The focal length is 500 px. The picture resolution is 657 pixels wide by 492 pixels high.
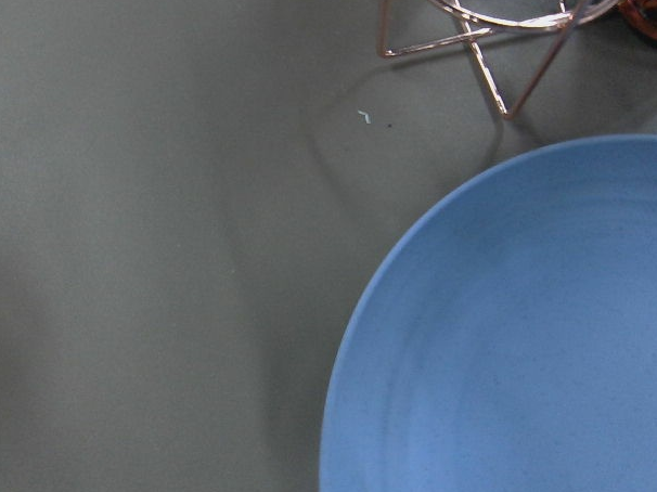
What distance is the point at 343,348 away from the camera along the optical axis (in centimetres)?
16.7

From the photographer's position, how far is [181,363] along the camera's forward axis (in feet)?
0.626

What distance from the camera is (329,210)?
0.685 ft

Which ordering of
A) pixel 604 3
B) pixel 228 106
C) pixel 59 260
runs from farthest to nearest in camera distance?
1. pixel 228 106
2. pixel 59 260
3. pixel 604 3

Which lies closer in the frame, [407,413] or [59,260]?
[407,413]

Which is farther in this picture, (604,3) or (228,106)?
(228,106)

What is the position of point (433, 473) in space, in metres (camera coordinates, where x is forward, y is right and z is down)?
(0.177, 0.037, 0.080)

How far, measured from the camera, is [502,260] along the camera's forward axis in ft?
0.653

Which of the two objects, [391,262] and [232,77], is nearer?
[391,262]

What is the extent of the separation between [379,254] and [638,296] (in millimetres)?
100

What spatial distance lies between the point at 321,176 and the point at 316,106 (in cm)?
3.4

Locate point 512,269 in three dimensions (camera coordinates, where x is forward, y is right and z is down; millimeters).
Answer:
(199, 72, 9)

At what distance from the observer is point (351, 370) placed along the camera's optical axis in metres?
0.169

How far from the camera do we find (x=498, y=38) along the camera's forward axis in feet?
0.764

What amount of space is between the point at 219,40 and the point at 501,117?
133mm

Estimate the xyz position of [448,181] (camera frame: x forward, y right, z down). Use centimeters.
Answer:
(21.3, 5.0, -2.7)

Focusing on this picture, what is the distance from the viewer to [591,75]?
0.227 m

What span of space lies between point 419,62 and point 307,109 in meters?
0.056

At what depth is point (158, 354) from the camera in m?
0.192

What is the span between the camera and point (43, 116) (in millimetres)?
224

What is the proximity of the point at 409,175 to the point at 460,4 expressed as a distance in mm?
92

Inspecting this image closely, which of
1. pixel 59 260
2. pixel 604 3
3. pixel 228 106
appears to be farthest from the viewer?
pixel 228 106

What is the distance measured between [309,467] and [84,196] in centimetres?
14.3
